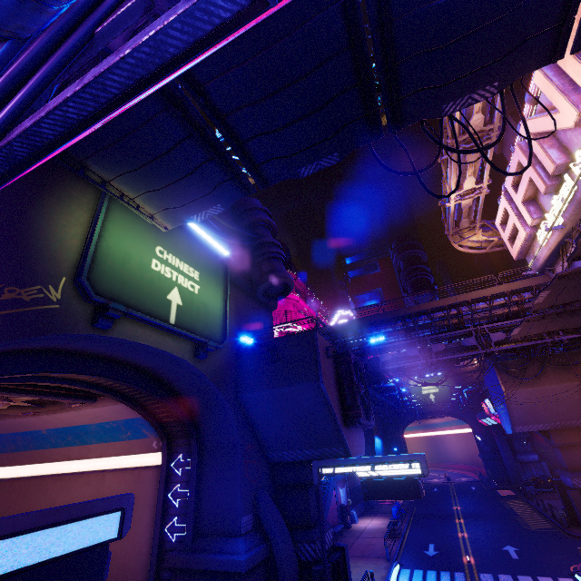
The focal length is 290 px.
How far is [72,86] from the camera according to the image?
2.52m

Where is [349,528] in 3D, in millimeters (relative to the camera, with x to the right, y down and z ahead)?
(6063, 24673, 30078)

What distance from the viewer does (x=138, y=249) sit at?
11.6 meters

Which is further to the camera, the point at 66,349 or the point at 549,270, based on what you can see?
the point at 549,270

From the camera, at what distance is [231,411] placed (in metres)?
15.3

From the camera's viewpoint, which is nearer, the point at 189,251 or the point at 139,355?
the point at 139,355

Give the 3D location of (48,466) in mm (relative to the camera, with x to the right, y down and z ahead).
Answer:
(-16279, 11820, 19547)

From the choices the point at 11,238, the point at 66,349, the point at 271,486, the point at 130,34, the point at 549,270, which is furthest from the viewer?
the point at 549,270

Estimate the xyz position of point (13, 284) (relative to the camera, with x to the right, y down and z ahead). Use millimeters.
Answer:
(-7682, -163, 8047)

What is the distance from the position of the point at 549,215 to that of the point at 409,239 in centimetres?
5794

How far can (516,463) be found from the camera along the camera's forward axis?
46.0m

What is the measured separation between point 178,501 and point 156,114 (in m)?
17.7

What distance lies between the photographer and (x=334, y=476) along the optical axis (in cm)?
3247

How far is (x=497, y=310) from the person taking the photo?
88.8ft

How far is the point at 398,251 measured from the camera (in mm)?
69938

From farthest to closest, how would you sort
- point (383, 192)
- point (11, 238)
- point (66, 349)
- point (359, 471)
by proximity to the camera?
point (383, 192)
point (359, 471)
point (66, 349)
point (11, 238)

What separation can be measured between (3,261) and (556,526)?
4243cm

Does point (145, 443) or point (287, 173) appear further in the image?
point (145, 443)

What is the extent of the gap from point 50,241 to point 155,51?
9.63 meters

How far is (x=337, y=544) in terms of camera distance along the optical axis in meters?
17.1

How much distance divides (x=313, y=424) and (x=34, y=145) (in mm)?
15701

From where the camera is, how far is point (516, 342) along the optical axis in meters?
25.8

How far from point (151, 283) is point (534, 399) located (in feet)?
109
